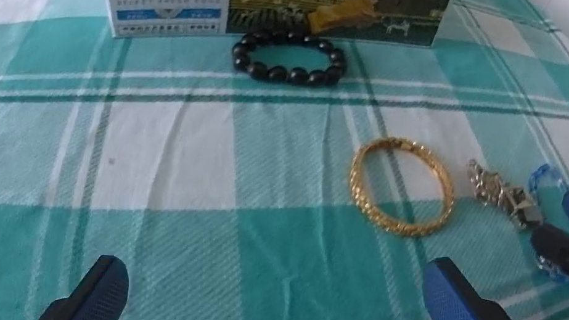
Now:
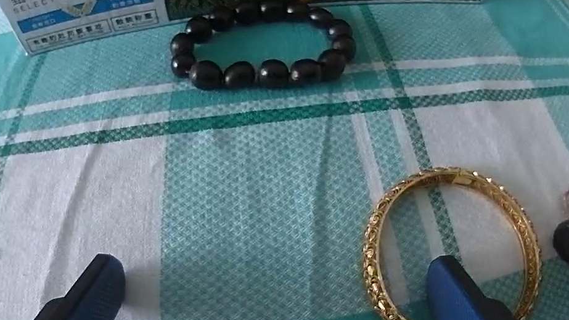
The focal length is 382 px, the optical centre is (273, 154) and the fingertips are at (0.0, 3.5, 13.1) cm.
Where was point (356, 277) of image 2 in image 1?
[346, 187]
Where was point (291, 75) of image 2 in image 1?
[309, 78]
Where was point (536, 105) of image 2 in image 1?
[459, 115]
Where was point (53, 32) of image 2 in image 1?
[142, 25]
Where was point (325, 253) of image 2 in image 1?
[329, 172]
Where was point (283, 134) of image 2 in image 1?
[303, 110]
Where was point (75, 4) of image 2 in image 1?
[166, 9]
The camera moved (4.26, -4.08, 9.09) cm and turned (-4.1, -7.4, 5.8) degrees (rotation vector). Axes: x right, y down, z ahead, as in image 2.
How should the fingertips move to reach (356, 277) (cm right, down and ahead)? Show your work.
Same point in image 1: (346, 187)
Lens distortion: small
Corrected for the turn = (346, 187) rotated by (4.1, 7.4, -5.8) degrees = (400, 150)
Parallax in y = 150 - 277 = -127 px
Pixels from centre = 150 - 154 = -4 px
Depth = (focal length * move down - pixels from centre * move ahead) / parallax = (382 * (-4.08) - (-4) * 9.09) / (-127) = (-1558.56 - (-36.36)) / (-127) = -1522.2 / (-127) = 12.0 cm
Right of the camera: about 2.8 cm
Down from the camera: about 4.1 cm
From the fingertips = (right, down, depth) - fingertips = (2.8, 4.1, 12.0) - (0.0, 3.5, 13.1) = (2.8, 0.6, -1.1) cm
Would closing now pinch that exact spot? maybe
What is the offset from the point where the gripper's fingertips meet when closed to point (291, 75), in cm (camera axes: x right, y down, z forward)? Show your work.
Same point in image 1: (309, 78)
Lens distortion: small
Corrected for the turn = (309, 78) rotated by (4.1, 7.4, -5.8) degrees = (351, 41)
Parallax in x = 351 - 291 = 60 px
Pixels from centre = 351 - 273 = 78 px
Depth = (focal length * move right - pixels from centre * move ahead) / parallax = (382 * 4.26 - 78 * 9.09) / 60 = (1627.32 - 709.02) / 60 = 918.3 / 60 = 15.3 cm
Right of the camera = (x - centre x) * depth / focal length = (291 - 273) * 15.3 / 382 = 0.7 cm
Down from the camera = (y - centre y) * depth / focal length = (75 - 154) * 15.3 / 382 = -3.2 cm
From the fingertips = (right, down, depth) - fingertips = (0.7, -3.2, 15.3) - (0.0, 3.5, 13.1) = (0.7, -6.7, 2.2) cm
Would closing now pinch that exact spot? no
